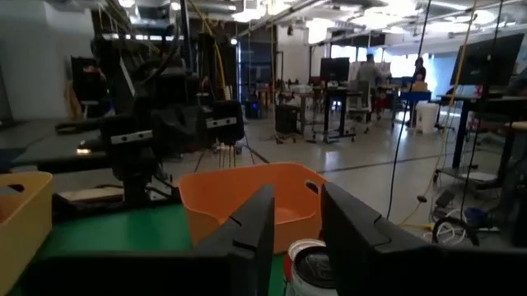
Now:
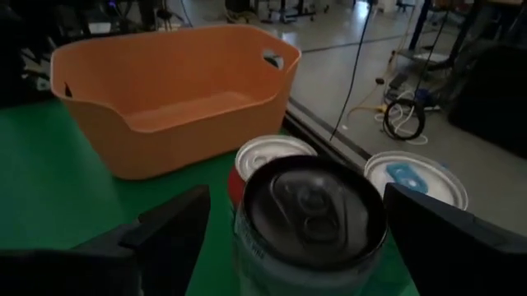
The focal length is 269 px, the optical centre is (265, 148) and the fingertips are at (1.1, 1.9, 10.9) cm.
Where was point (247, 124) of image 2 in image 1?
[293, 232]
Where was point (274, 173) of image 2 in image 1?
[307, 253]
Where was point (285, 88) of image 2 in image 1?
[321, 208]
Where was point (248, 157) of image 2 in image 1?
[295, 249]
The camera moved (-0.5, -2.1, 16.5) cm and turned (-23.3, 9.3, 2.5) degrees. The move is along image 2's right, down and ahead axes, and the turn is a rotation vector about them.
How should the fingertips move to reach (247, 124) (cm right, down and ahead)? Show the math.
Same point in image 1: (293, 232)
Lens distortion: small
Without the rotation = (293, 232) rotated by (23.3, -9.3, -2.5) degrees = (250, 119)
Disparity in y = 119 - 124 = -5 px, too small to triangulate
Estimated depth ≈ 33.7 cm
Right of the camera = (x - centre x) * depth / focal length = (247 - 265) * 33.7 / 269 = -2.3 cm
Down from the camera = (y - centre y) * depth / focal length = (124 - 148) * 33.7 / 269 = -3.0 cm
From the fingertips = (right, down, depth) - fingertips = (-2.3, -3.0, 33.7) - (1.1, 1.9, 10.9) = (-3.4, -4.9, 22.8) cm
Is that point where the fingertips would close? no
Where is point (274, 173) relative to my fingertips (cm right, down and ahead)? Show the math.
Same point in image 1: (307, 253)
Lens distortion: small
Without the rotation = (307, 253) rotated by (23.3, -9.3, -2.5) degrees = (263, 137)
Disparity in y = 137 - 173 = -36 px
Pixels from centre = 137 - 148 = -11 px
Depth = (focal length * move down - pixels from centre * move ahead) / disparity = (269 * (-2.1) - (-11) * 16.5) / (-36) = (-564.9 - (-181.5)) / (-36) = -383.4 / (-36) = 10.6 cm
Right of the camera = (x - centre x) * depth / focal length = (274 - 265) * 10.6 / 269 = 0.4 cm
Down from the camera = (y - centre y) * depth / focal length = (173 - 148) * 10.6 / 269 = 1.0 cm
From the fingertips = (right, down, depth) - fingertips = (0.4, 1.0, 10.6) - (1.1, 1.9, 10.9) = (-0.7, -0.9, -0.3) cm
Is that point where the fingertips would close? yes
